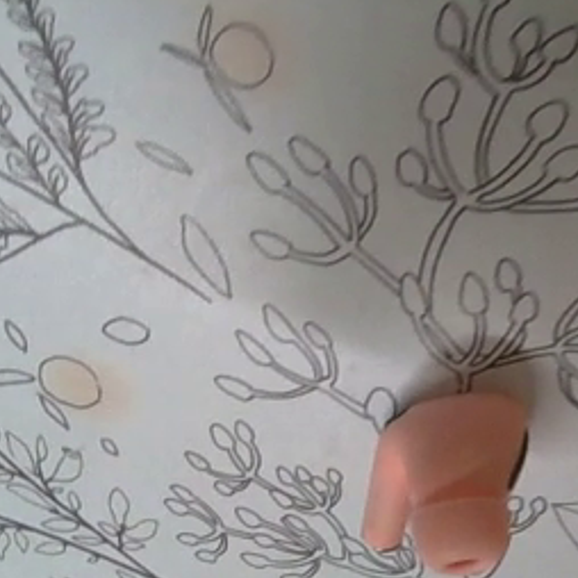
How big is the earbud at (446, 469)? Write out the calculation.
True span ≈ 2.1 cm
Edges: (428, 567), (460, 394)
Apparent span = √((460 - 428)² + (567 - 394)²) = 176 px
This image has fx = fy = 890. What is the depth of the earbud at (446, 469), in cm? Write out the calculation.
Depth = focal length · true span / apparent span = 890 · 2.1 / 176 = 10.6 cm
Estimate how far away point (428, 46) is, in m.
0.091
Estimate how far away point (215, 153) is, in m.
0.101
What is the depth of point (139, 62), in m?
0.096
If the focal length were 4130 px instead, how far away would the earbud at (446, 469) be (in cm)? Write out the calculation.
Depth = focal length · true span / apparent span = 4130 · 2.1 / 176 = 49.3 cm
